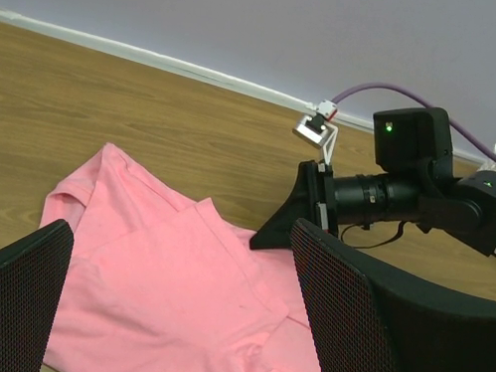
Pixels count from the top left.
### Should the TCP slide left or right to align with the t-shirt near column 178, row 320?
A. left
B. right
A

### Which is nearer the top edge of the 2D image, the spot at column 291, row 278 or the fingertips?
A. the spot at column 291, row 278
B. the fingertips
B

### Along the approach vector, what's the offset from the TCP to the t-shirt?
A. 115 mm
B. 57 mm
B

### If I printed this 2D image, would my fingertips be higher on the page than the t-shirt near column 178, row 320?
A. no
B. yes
B

